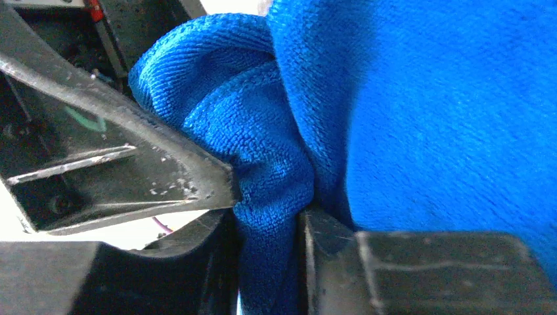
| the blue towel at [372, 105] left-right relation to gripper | right |
